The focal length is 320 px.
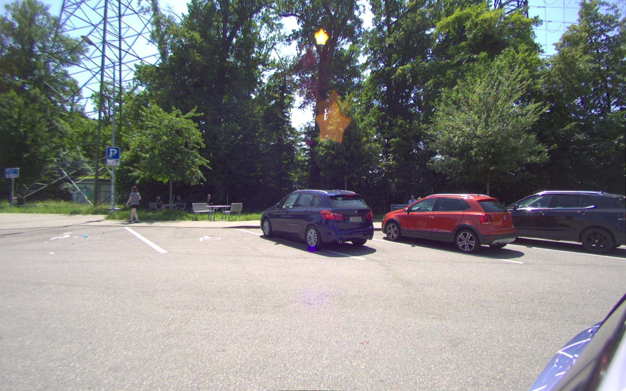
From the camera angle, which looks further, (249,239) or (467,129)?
(467,129)

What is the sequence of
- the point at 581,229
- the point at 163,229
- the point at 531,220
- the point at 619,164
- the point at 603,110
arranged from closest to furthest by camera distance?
the point at 581,229 < the point at 531,220 < the point at 163,229 < the point at 619,164 < the point at 603,110

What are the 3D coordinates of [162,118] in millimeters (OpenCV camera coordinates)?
(-8215, -3961, 18149)

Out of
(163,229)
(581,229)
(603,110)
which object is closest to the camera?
(581,229)

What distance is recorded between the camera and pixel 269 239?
401 inches

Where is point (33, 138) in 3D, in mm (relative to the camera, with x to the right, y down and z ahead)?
(-23653, -4402, 27803)

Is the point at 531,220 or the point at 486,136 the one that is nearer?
the point at 531,220

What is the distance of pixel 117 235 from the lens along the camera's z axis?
427 inches

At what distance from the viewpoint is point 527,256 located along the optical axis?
7685 mm

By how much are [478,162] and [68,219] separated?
22.0 m

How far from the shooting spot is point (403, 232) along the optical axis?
1003 centimetres

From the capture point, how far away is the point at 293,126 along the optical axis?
2702 centimetres

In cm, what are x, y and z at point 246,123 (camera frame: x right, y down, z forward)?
(-567, -600, 2960)

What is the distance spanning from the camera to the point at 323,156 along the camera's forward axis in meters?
18.2

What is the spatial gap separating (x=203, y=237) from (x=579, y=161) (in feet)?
75.0

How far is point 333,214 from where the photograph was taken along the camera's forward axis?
26.7ft

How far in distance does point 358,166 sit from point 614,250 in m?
11.3

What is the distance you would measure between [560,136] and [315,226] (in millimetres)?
19698

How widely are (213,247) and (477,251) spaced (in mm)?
6880

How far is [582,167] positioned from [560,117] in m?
3.29

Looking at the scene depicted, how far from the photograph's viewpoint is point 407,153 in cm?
2513

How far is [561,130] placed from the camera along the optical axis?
19.6 metres

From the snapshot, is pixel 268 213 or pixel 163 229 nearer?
pixel 268 213
